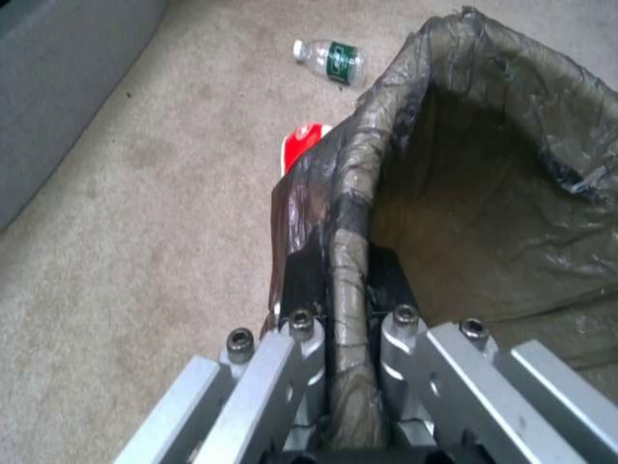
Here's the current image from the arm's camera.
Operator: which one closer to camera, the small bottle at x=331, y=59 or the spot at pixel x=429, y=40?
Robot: the spot at pixel x=429, y=40
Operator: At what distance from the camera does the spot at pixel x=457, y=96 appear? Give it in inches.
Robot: 6.4 in
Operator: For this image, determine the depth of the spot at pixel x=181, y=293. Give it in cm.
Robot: 45.5 cm
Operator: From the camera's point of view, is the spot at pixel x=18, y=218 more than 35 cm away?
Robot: yep
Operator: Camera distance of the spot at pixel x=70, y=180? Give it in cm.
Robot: 53.9 cm
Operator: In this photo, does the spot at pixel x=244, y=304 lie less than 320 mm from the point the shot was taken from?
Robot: nope
